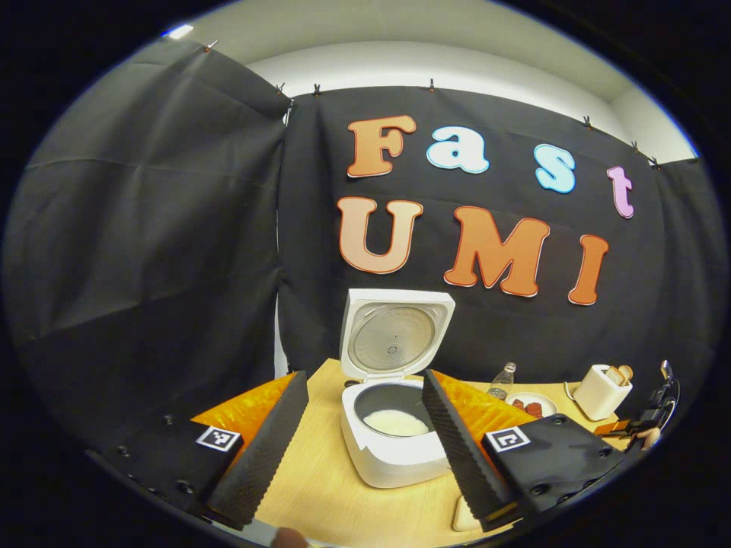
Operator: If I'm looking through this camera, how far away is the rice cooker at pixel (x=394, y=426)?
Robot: Approximately 47.2 centimetres.
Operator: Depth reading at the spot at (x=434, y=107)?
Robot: Somewhere near 75.8 centimetres.
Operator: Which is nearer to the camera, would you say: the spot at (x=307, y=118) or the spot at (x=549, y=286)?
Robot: Pretty sure it's the spot at (x=549, y=286).
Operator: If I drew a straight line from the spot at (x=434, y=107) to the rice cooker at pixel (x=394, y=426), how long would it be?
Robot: Around 125.3 centimetres, point to point.
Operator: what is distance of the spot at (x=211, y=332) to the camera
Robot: Somewhere near 71.7 centimetres.
